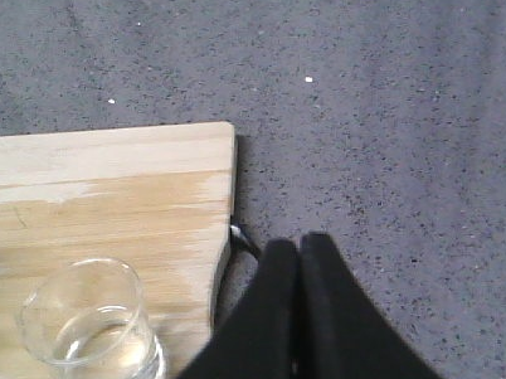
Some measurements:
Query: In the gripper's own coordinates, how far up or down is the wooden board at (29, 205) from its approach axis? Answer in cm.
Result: down by 11.3
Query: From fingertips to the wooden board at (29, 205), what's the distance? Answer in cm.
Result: 30.8
